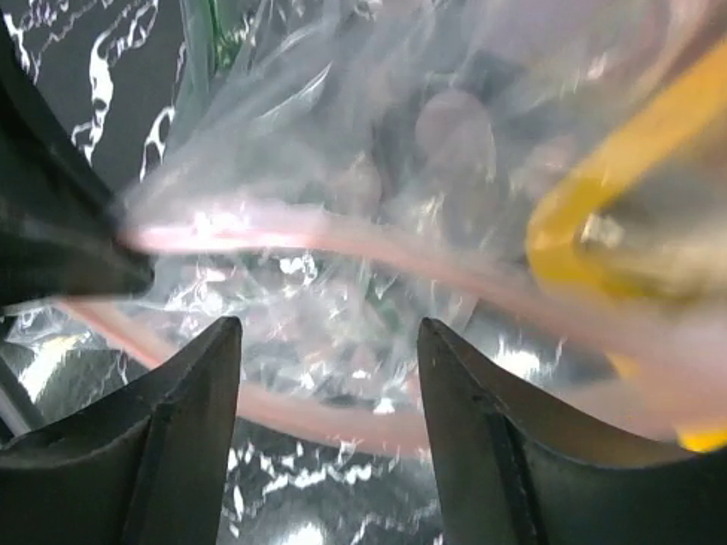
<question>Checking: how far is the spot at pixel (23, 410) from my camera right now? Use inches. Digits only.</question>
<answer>13.5</answer>
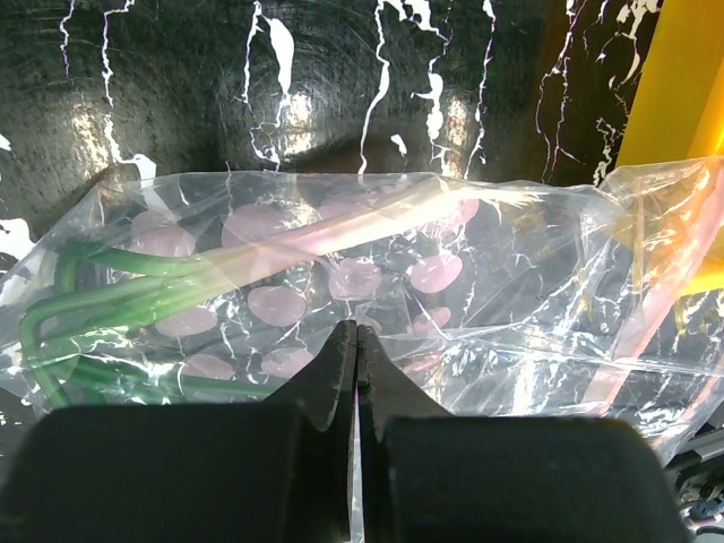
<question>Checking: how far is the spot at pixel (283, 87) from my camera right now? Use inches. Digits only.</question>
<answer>7.0</answer>
